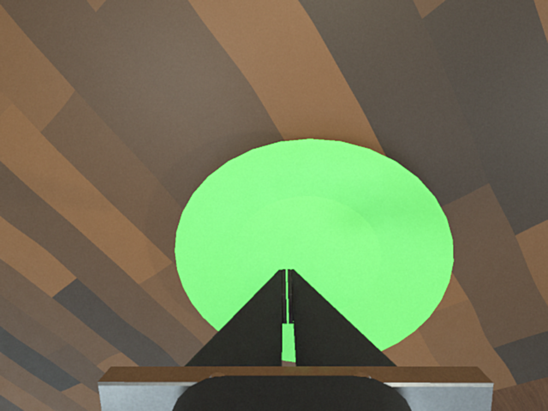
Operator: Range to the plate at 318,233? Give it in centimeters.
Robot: It's about 22.9 cm away.
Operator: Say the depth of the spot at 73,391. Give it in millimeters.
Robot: Close to 390 mm.
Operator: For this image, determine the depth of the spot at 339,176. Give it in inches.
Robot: Maybe 7.7 in.
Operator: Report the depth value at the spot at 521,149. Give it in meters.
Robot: Estimated at 0.187 m.
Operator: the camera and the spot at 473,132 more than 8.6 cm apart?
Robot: Yep.
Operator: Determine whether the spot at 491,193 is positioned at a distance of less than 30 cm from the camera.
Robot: Yep.
